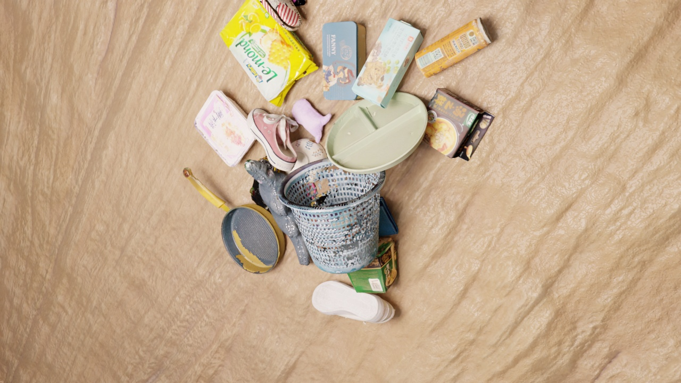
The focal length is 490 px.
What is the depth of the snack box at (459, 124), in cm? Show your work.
Edge pixels: (427, 107), (483, 137)
True size ~ 13.4 cm
Size in the image = sqrt((483 - 427)**2 + (137 - 107)**2) = 64 px
Depth = focal length * true size / size in the image = 490 * 13.4 / 64 = 102.6 cm
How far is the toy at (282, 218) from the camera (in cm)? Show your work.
Edge pixels: (247, 160), (309, 262)
True size ~ 29.5 cm
Size in the image = sqrt((309 - 247)**2 + (262 - 160)**2) = 119 px
Depth = focal length * true size / size in the image = 490 * 29.5 / 119 = 121.5 cm
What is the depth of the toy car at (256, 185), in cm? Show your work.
Edge pixels: (266, 158), (254, 202)
True size ~ 12.2 cm
Size in the image = sqrt((266 - 254)**2 + (202 - 158)**2) = 46 px
Depth = focal length * true size / size in the image = 490 * 12.2 / 46 = 130.0 cm
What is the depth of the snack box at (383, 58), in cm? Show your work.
Edge pixels: (409, 23), (367, 100)
True size ~ 18.5 cm
Size in the image = sqrt((409 - 367)**2 + (100 - 23)**2) = 88 px
Depth = focal length * true size / size in the image = 490 * 18.5 / 88 = 103.0 cm
